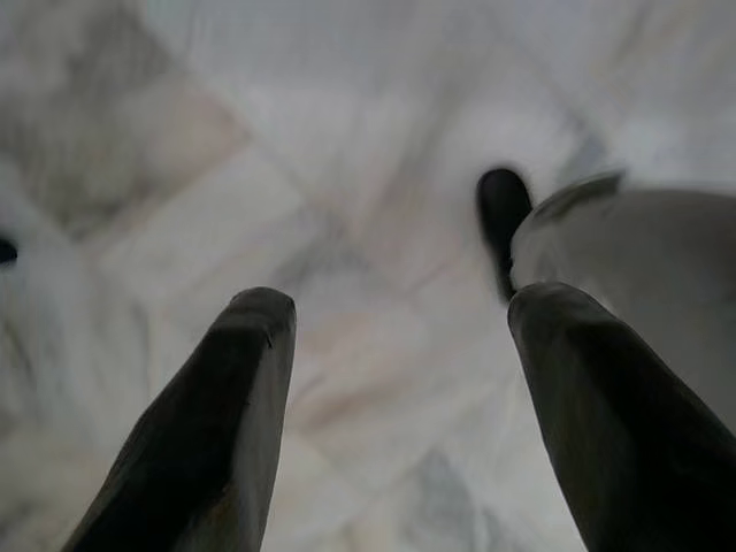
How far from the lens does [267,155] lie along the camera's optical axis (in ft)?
2.051

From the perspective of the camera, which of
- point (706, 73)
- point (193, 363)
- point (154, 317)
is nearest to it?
point (193, 363)

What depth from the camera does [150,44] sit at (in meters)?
0.610

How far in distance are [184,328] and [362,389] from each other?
281mm

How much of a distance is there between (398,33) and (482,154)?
182 mm

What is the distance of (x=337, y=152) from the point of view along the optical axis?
61.6 cm

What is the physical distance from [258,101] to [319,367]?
376 mm

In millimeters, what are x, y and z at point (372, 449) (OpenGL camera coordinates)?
(-1, -263, -703)

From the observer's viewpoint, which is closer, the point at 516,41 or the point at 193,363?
the point at 193,363

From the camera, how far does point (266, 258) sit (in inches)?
25.85

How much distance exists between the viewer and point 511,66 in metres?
0.573

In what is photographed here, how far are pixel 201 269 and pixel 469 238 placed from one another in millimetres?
379

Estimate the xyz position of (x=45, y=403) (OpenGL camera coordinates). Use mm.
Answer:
(-576, -227, -816)

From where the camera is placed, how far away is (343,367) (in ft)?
2.230

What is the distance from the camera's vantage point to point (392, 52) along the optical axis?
584mm

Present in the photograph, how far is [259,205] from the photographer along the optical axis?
64.2cm

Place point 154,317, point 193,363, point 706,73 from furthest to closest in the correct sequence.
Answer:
point 154,317 → point 706,73 → point 193,363

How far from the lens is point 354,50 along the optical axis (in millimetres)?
587

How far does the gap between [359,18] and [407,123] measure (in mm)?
140

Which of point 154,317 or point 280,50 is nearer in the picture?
point 280,50

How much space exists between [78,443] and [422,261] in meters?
0.703

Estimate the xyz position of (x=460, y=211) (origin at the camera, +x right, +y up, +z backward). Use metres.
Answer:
(0.115, 0.083, -0.614)
